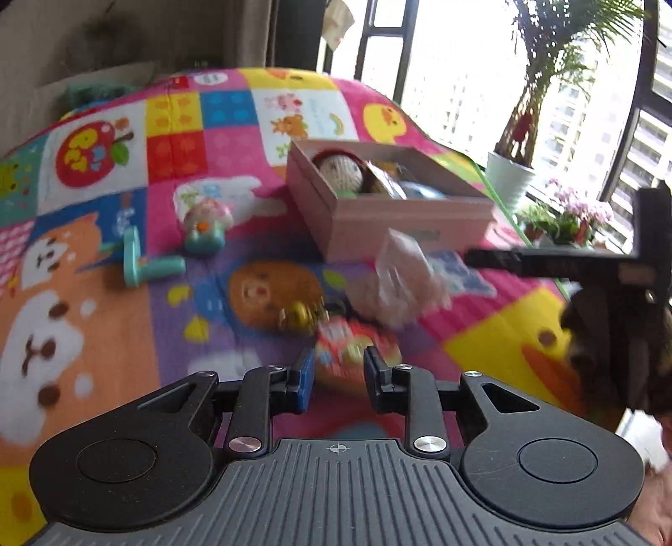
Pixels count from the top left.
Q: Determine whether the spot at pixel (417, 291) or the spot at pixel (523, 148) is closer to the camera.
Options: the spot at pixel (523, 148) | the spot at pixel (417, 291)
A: the spot at pixel (417, 291)
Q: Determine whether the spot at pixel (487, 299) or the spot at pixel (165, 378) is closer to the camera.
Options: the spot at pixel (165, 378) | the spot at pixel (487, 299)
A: the spot at pixel (165, 378)
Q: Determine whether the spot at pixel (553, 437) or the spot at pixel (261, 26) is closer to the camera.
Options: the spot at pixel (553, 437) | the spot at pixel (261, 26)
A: the spot at pixel (553, 437)
